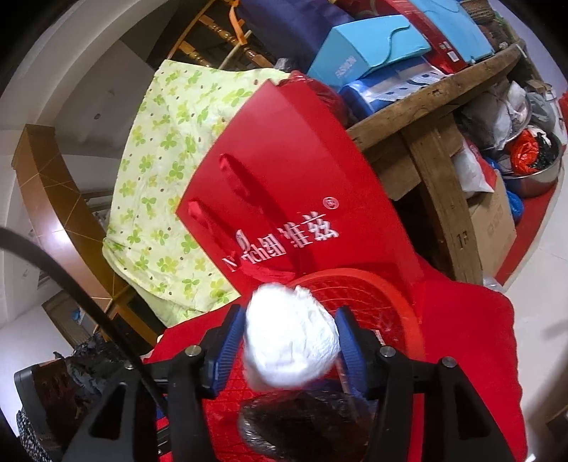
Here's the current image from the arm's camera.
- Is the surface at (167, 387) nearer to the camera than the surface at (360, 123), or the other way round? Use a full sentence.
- Of the surface at (360, 123) and the surface at (167, 387), the one in front from the camera's view is the surface at (167, 387).
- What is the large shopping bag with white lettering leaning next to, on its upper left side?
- a green and white patterned cloth
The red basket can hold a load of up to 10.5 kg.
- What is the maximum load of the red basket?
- 10.5 kg
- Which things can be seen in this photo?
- red bag, red basket, patterned cloth, boxes, wooden shelf, plastic bags, black gripper
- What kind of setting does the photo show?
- a cluttered indoor storage area
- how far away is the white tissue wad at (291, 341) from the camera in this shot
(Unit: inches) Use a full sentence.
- The depth of the white tissue wad at (291, 341) is 4.0 in.
